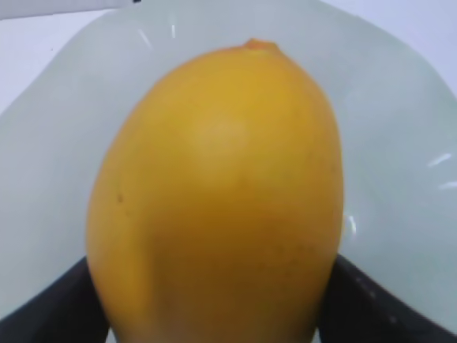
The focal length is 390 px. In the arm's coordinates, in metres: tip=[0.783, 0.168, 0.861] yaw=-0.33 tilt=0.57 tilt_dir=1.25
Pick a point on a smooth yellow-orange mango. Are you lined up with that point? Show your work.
Smooth yellow-orange mango: pixel (215, 213)
Spot straight below the gripper: (213, 291)
Error right in the image ≈ -0.001 m
Error up in the image ≈ 0.019 m
Image right, in the arm's axes = (cos(yaw), sin(yaw)) = (cos(-0.33), sin(-0.33)) = (0.946, -0.324)
Image up, in the arm's axes = (-sin(yaw), cos(yaw)) = (0.324, 0.946)
Move = error right · image right + error up · image up = -0.001 · (0.946, -0.324) + 0.019 · (0.324, 0.946) = (0.005, 0.018) m
New position = tip + move = (0.783, 0.168) + (0.005, 0.018) = (0.788, 0.186) m
Distance to move = √(0.005² + 0.018²) = 0.019 m
Lined up (within 0.02 m)? 0.019 < 0.02, so yes
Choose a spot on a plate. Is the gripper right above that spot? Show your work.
Plate: pixel (23, 182)
Spot straight below the gripper: (213, 291)
Error right in the image ≈ -0.082 m
Error up in the image ≈ 0.042 m
Image right, in the arm's axes = (cos(yaw), sin(yaw)) = (cos(-0.33), sin(-0.33)) = (0.946, -0.324)
Image up, in the arm's axes = (-sin(yaw), cos(yaw)) = (0.324, 0.946)
Move = error right · image right + error up · image up = -0.082 · (0.946, -0.324) + 0.042 · (0.324, 0.946) = (-0.064, 0.066) m
New position = tip + move = (0.783, 0.168) + (-0.064, 0.066) = (0.719, 0.234) m
Distance to move = √((-0.064)² + 0.066²) = 0.092 m
Lined up (within 0.02 m)? 0.092 ≥ 0.02, so no
